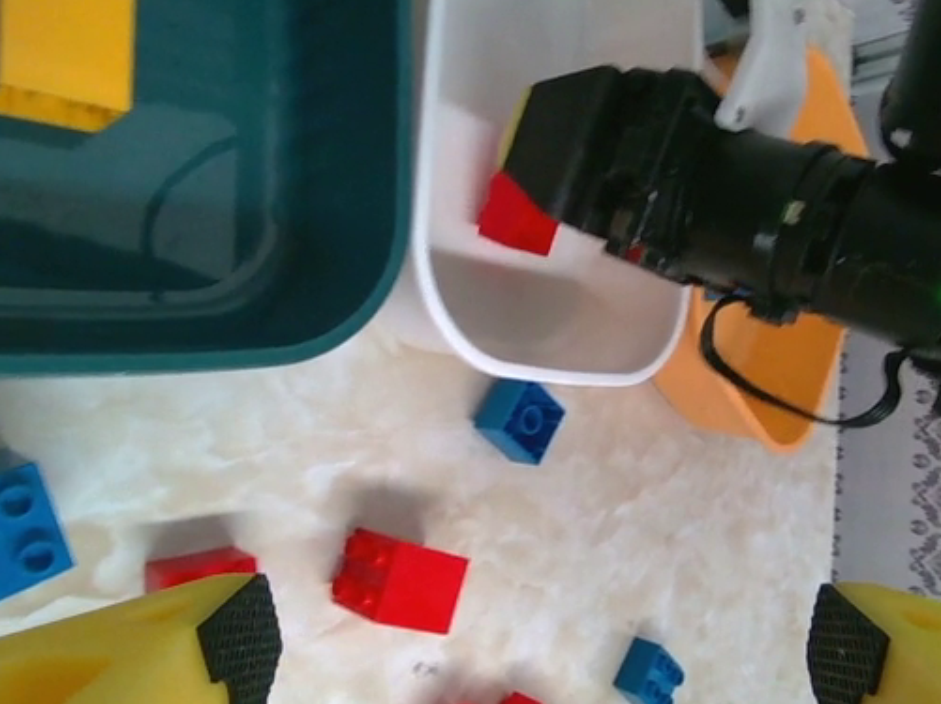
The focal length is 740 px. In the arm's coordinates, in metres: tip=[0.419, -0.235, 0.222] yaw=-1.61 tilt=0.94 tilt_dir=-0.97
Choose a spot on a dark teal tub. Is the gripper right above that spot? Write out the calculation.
Dark teal tub: pixel (226, 228)
Going straight down, the gripper lands at: (66, 472)
Error right in the image ≈ 0.045 m
Error up in the image ≈ 0.084 m
Image right, in the arm's axes = (cos(yaw), sin(yaw)) = (cos(-1.61), sin(-1.61)) = (-0.039, -0.999)
Image up, in the arm's axes = (-sin(yaw), cos(yaw)) = (0.999, -0.039)
Move = error right × image right + error up × image up = 0.045 × (-0.039, -0.999) + 0.084 × (0.999, -0.039) = (0.082, -0.048) m
New position = tip + move = (0.419, -0.235) + (0.082, -0.048) = (0.501, -0.283) m
Distance to move = √(0.082² + (-0.048)²) = 0.095 m
Lined up (within 0.02 m)? 0.095 ≥ 0.02, so no
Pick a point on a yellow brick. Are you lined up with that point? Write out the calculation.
Yellow brick: pixel (59, 19)
Going straight down, the gripper lands at: (66, 472)
Error right in the image ≈ -0.017 m
Error up in the image ≈ 0.127 m
Image right, in the arm's axes = (cos(yaw), sin(yaw)) = (cos(-1.61), sin(-1.61)) = (-0.039, -0.999)
Image up, in the arm's axes = (-sin(yaw), cos(yaw)) = (0.999, -0.039)
Move = error right × image right + error up × image up = -0.017 × (-0.039, -0.999) + 0.127 × (0.999, -0.039) = (0.128, 0.012) m
New position = tip + move = (0.419, -0.235) + (0.128, 0.012) = (0.547, -0.223) m
Distance to move = √(0.128² + 0.012²) = 0.129 m
Lined up (within 0.02 m)? 0.129 ≥ 0.02, so no
